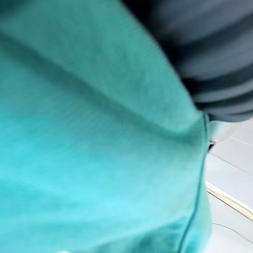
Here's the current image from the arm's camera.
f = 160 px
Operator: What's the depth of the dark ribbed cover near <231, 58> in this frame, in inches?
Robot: Approx. 2.4 in
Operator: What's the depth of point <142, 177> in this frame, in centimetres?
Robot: Approx. 7.6 cm
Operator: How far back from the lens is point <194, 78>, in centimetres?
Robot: Approx. 7.2 cm
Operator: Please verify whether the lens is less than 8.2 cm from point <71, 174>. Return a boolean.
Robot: True
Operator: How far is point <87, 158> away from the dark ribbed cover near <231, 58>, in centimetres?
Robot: Approx. 6.6 cm
